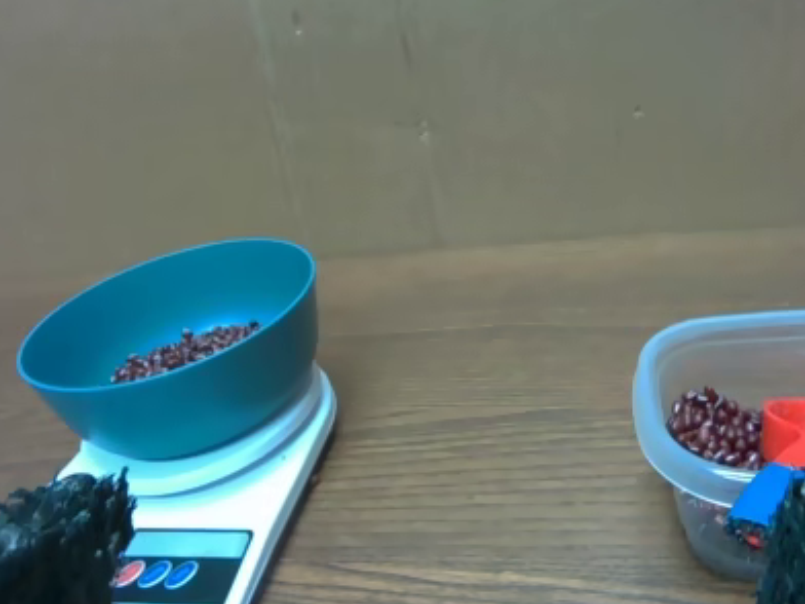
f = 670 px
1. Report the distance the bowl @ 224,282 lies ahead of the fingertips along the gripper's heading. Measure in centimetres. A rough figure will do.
34 cm along the approach axis.
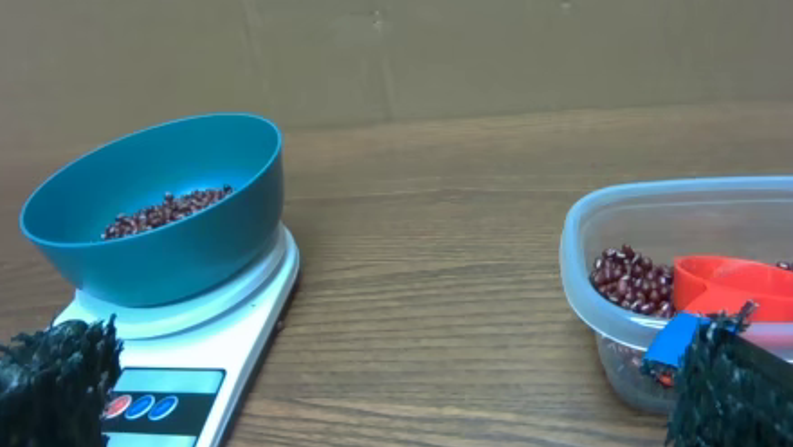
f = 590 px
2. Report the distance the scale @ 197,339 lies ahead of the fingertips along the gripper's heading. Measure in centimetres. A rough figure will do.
19 cm along the approach axis.
